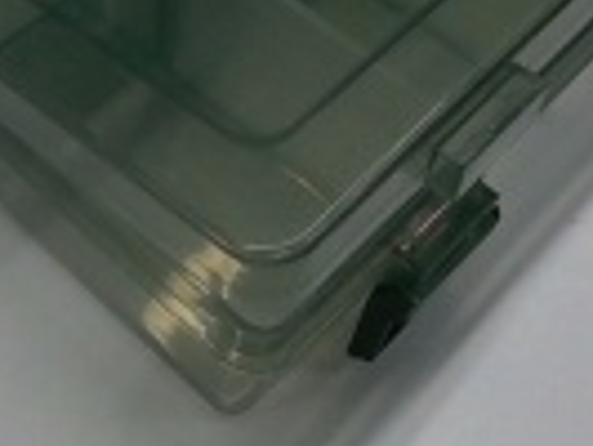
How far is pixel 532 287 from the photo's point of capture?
192mm

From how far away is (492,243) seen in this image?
196mm

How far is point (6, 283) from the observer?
17.5 centimetres

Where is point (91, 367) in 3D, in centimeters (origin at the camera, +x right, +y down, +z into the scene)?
(-3.7, 2.6, 17.0)

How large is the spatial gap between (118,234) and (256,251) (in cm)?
2.1

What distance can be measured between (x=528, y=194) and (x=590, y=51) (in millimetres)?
37

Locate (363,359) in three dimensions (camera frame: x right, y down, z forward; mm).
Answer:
(11, 24, 172)

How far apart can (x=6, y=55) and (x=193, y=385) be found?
6.5cm

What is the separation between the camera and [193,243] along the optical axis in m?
0.136

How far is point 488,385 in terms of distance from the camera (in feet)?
0.592

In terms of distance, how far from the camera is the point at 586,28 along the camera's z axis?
0.560 feet

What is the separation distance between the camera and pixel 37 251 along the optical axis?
17.9 centimetres

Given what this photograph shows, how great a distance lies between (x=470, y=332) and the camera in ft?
0.607

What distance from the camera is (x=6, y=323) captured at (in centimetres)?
17.1

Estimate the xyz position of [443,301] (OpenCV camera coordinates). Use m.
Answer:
(0.026, 0.015, 0.188)

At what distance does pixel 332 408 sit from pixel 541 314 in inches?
1.75
